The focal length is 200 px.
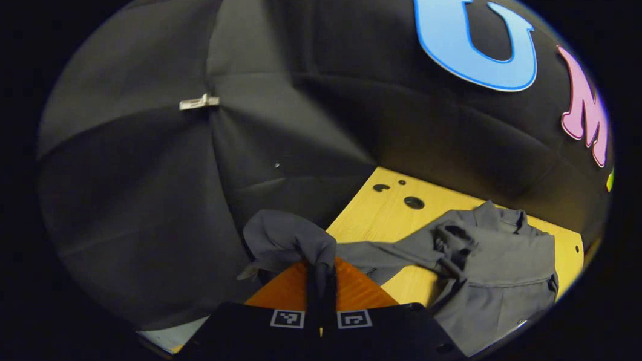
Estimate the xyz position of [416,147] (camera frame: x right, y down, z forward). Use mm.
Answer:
(254, -99, 463)

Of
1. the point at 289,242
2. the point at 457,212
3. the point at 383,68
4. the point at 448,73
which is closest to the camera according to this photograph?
the point at 289,242

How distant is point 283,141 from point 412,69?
15.91 inches

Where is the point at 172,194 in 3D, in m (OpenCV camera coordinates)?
(-0.381, 0.044, 0.391)

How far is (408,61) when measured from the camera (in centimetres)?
31.1

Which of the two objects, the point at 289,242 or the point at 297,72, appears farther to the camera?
the point at 297,72

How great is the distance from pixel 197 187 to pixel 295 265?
444mm

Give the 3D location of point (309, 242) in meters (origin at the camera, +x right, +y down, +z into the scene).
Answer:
(-0.009, 0.054, 0.142)

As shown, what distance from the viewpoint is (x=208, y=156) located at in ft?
1.47

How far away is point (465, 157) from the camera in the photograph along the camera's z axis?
394mm

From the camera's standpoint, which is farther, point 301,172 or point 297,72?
point 301,172

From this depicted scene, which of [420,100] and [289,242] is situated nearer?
[289,242]

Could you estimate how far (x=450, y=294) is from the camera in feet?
0.66

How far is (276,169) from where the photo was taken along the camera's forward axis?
0.58 meters

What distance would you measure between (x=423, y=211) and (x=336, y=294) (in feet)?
1.38

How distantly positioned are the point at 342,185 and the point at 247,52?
0.55 m

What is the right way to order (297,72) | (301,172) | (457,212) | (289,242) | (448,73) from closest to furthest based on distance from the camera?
(289,242)
(448,73)
(457,212)
(297,72)
(301,172)

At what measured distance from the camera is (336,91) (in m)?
0.46

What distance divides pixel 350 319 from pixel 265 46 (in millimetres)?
618

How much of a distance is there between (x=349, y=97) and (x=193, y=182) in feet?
1.58

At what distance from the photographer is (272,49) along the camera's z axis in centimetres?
41.2

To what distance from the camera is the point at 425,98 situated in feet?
1.16

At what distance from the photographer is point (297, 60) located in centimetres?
43.9
